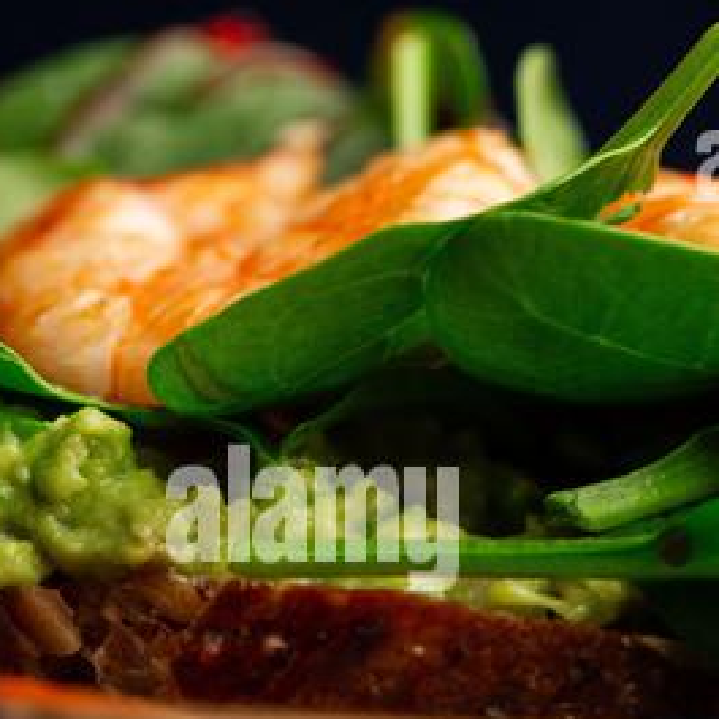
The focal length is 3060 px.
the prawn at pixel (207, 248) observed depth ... 35cm
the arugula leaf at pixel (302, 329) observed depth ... 30cm
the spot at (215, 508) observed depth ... 30cm
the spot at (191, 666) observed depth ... 29cm
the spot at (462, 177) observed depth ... 33cm
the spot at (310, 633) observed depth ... 29cm
